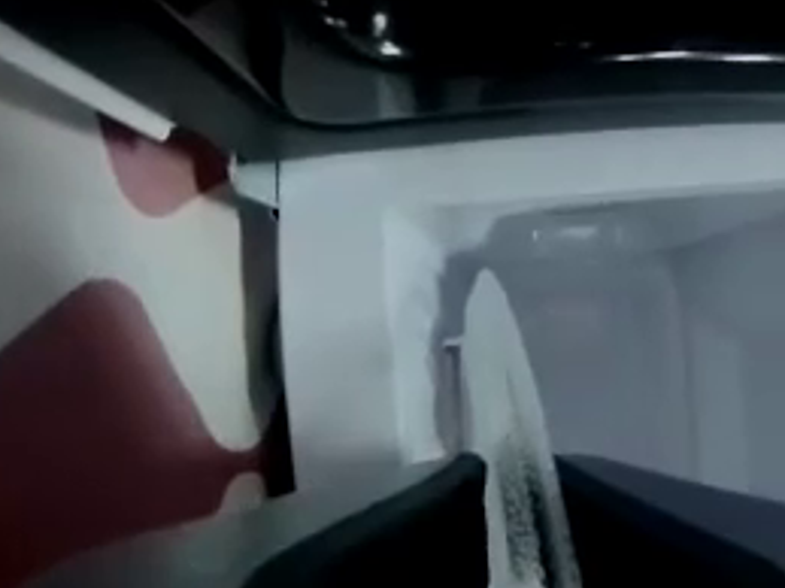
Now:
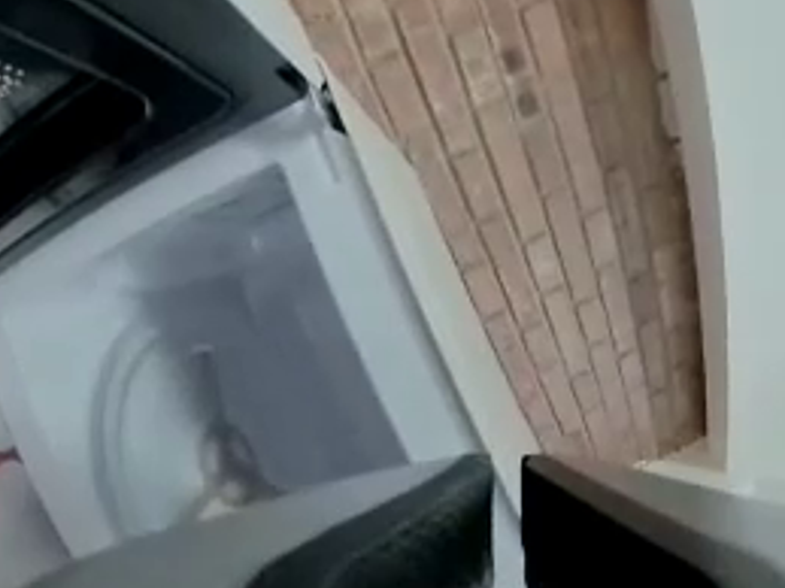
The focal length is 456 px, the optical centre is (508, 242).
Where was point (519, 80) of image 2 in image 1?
hidden
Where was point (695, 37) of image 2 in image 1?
out of view
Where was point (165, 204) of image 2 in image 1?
out of view
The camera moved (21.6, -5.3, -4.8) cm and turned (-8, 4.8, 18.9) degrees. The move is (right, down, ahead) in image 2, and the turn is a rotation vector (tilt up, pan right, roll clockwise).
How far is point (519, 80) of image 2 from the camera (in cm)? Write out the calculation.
Match in image 1: hidden, so can't triangulate
Estimated depth: about 72.2 cm
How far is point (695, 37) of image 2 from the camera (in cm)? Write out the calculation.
Match in image 1: out of view, so can't triangulate
Estimated depth: about 62.0 cm
